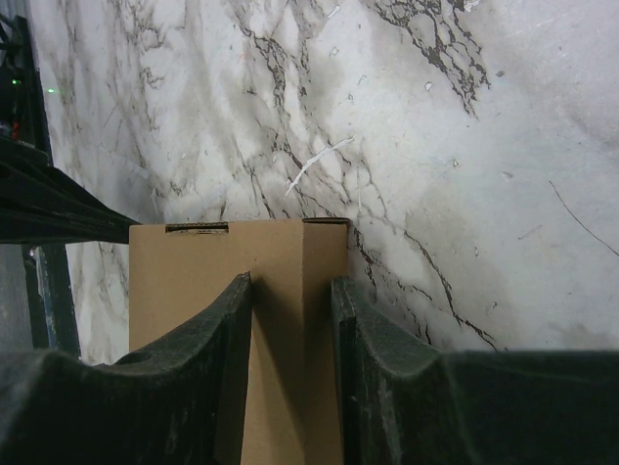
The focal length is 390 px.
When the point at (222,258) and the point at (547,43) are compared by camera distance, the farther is the point at (222,258).
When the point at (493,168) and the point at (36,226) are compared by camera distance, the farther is the point at (36,226).
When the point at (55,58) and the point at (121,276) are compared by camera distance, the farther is the point at (55,58).
